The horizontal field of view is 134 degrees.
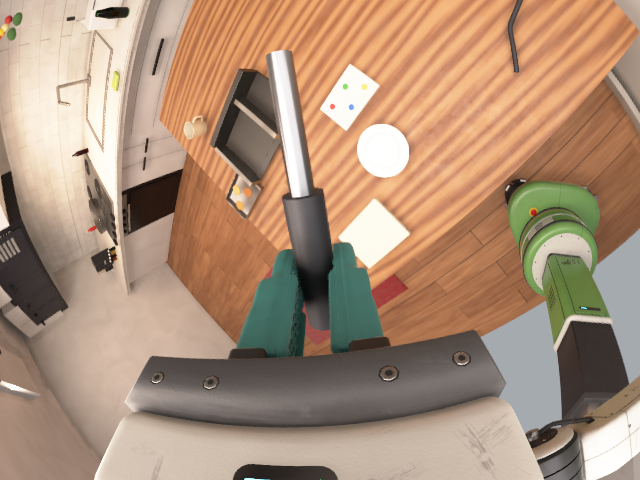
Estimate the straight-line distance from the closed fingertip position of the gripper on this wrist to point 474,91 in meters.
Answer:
0.788

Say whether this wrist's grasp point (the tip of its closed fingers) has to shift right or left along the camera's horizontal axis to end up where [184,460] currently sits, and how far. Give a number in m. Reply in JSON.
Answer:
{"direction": "left", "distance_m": 0.026}

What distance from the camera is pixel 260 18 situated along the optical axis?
827mm

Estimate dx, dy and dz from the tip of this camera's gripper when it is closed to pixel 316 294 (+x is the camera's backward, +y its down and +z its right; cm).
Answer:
(1.6, 1.2, -0.1)

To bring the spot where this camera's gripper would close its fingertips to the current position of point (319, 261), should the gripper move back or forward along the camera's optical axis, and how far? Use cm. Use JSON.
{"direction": "back", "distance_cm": 2.4}

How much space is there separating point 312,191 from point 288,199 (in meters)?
0.011

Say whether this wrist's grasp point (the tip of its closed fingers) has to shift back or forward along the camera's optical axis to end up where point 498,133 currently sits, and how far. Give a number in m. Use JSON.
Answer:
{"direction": "forward", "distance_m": 0.489}

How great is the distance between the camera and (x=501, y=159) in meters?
0.669

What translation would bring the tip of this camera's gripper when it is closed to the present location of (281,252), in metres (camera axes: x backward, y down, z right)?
(0.009, -0.009, -0.019)

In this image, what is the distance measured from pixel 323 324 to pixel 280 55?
133mm

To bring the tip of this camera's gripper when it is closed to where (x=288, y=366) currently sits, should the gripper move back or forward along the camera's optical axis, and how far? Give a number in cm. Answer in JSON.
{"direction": "back", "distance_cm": 9.1}

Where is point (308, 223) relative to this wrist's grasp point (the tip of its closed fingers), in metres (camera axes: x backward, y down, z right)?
(0.032, -0.023, -0.004)

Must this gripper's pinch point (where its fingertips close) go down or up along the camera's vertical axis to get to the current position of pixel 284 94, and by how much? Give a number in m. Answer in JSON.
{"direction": "up", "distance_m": 0.075}

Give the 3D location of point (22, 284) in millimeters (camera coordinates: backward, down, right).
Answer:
(-1642, 474, -3166)

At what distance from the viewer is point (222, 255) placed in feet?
10.033

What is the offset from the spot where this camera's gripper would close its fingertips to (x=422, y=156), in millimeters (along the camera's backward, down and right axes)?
(-647, -280, 326)

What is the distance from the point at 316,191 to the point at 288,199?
0.046 ft

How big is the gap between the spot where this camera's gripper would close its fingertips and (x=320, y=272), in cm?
2.1

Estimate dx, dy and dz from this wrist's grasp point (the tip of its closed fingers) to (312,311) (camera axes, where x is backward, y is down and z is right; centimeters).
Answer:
(1.0, 2.3, -0.3)

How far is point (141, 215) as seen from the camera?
8.851ft
